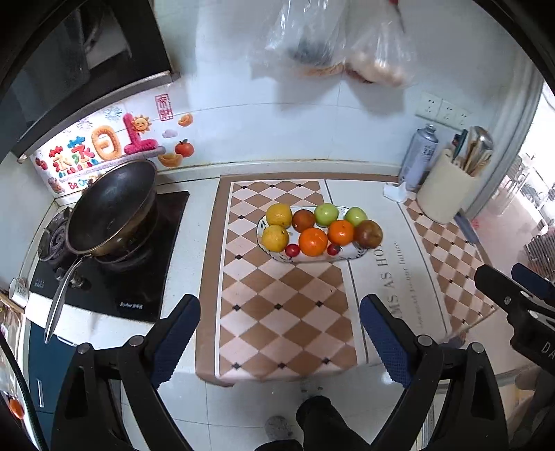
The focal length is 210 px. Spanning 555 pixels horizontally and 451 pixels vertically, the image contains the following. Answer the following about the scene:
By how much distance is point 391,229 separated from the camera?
1.782 ft

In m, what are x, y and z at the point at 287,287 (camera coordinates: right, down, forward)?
(0.017, 0.109, 0.444)

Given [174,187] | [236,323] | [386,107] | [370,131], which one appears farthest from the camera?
[174,187]

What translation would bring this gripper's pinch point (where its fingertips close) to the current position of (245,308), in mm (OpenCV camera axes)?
(-69, 114, 283)

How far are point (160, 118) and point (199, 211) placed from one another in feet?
1.01

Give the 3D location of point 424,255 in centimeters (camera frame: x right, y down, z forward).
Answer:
(40.0, 5.4, 48.9)

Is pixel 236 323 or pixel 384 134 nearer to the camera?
pixel 236 323

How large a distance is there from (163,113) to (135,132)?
0.12 metres

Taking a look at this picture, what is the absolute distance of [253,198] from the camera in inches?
23.65

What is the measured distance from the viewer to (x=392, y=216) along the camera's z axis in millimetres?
571

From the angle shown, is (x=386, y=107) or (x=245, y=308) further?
(x=386, y=107)

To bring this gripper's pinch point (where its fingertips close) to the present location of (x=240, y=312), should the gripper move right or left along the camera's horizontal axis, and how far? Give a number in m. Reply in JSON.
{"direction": "left", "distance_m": 0.079}

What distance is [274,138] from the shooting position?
0.58 meters

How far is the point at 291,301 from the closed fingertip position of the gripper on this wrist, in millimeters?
312

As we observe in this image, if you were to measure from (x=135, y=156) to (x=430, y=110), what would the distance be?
981mm

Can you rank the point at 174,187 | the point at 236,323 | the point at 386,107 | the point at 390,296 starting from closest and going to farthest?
the point at 236,323 < the point at 390,296 < the point at 386,107 < the point at 174,187

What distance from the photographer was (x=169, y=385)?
0.88m

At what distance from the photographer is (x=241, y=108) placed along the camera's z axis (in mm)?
493

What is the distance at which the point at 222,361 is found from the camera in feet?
1.14

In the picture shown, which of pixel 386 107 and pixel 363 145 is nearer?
pixel 386 107

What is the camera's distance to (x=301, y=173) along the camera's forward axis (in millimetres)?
671

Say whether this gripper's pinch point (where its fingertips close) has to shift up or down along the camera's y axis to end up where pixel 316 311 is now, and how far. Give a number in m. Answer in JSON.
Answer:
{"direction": "down", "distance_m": 0.120}

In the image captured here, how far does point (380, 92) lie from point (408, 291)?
0.54 meters

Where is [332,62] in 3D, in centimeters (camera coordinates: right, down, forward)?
(11.7, -38.0, 34.3)

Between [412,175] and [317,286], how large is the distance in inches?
20.06

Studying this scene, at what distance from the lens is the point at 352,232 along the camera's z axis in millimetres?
469

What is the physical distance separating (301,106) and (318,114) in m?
0.06
